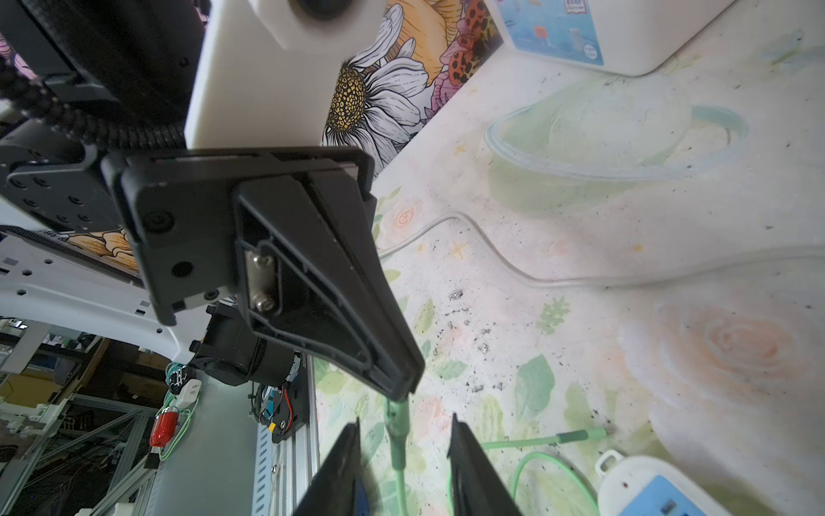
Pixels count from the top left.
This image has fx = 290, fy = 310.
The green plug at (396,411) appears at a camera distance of 10 centimetres.
